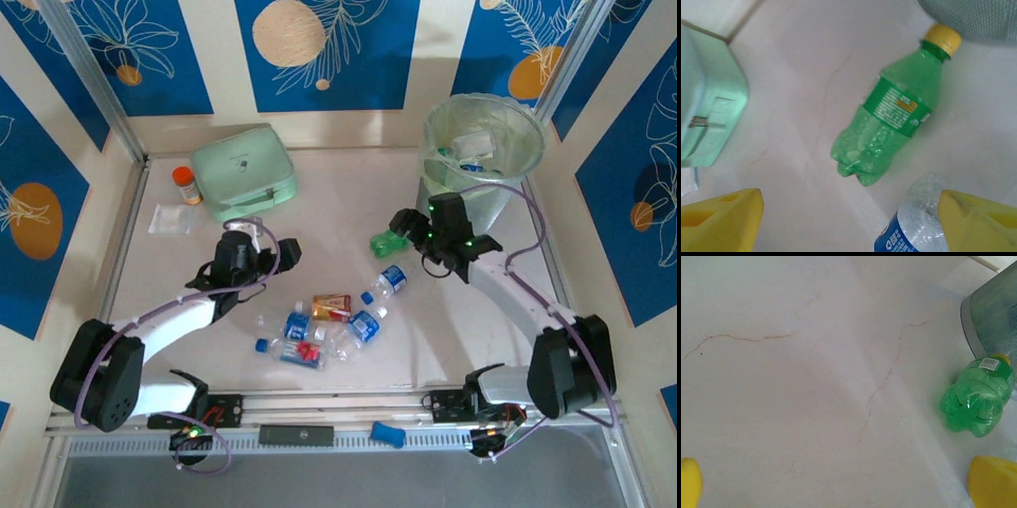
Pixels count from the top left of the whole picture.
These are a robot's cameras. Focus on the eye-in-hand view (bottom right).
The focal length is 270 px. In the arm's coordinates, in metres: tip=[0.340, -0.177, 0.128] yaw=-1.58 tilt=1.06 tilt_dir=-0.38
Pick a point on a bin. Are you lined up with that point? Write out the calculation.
Bin: at (1012, 324)
Where the gripper would land if lowered vertically: (743, 492)
Gap right in the picture ≈ 0.327 m
Gap up in the picture ≈ 0.225 m
Picture right, in the arm's axes = (cos(yaw), sin(yaw)) = (cos(-1.58), sin(-1.58)) = (-0.009, -1.000)
Picture up, in the arm's axes = (-sin(yaw), cos(yaw)) = (1.000, -0.009)
Move = gap right * picture right + gap up * picture up = 0.327 * (-0.009, -1.000) + 0.225 * (1.000, -0.009) = (0.222, -0.329) m
Goal = tip + move = (0.340, -0.177) + (0.222, -0.329) = (0.562, -0.506) m
Length of the move = sqrt(0.222^2 + (-0.329)^2) = 0.397 m
Lined up (within 0.02 m)? 0.397 >= 0.02, so no
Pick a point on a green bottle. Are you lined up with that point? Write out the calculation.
Green bottle: at (975, 396)
Where the gripper would land if lowered vertically: (743, 492)
Gap right in the picture ≈ 0.215 m
Gap up in the picture ≈ 0.098 m
Picture right, in the arm's axes = (cos(yaw), sin(yaw)) = (cos(-1.58), sin(-1.58)) = (-0.009, -1.000)
Picture up, in the arm's axes = (-sin(yaw), cos(yaw)) = (1.000, -0.009)
Move = gap right * picture right + gap up * picture up = 0.215 * (-0.009, -1.000) + 0.098 * (1.000, -0.009) = (0.096, -0.216) m
Goal = tip + move = (0.340, -0.177) + (0.096, -0.216) = (0.436, -0.393) m
Length of the move = sqrt(0.096^2 + (-0.216)^2) = 0.236 m
Lined up (within 0.02 m)? 0.236 >= 0.02, so no
